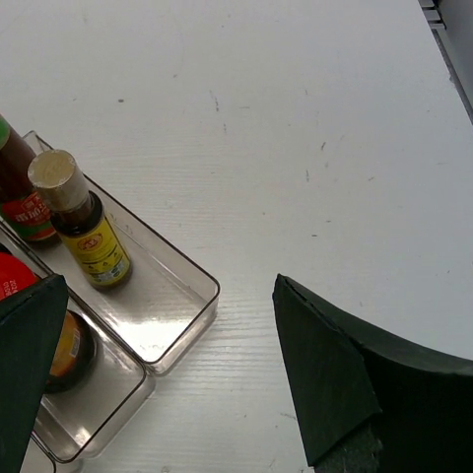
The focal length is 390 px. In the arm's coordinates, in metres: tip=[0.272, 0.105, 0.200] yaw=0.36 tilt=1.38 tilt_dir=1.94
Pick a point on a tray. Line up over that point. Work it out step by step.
Tray: pixel (194, 297)
Spot straight below the gripper: (191, 370)
Offset right in the image ≈ 0.003 m
Offset up in the image ≈ 0.063 m
Image right, in the arm's axes = (cos(yaw), sin(yaw)) = (cos(0.36), sin(0.36)) = (0.936, 0.352)
Image up, in the arm's axes = (-sin(yaw), cos(yaw)) = (-0.352, 0.936)
Move = offset right * image right + offset up * image up = 0.003 * (0.936, 0.352) + 0.063 * (-0.352, 0.936) = (-0.019, 0.060) m
Goal = tip + move = (0.272, 0.105) + (-0.019, 0.060) = (0.253, 0.165) m
Distance to move = sqrt((-0.019)^2 + 0.060^2) = 0.063 m
Lined up before moving (within 0.02 m)? 0.063 >= 0.02, so no
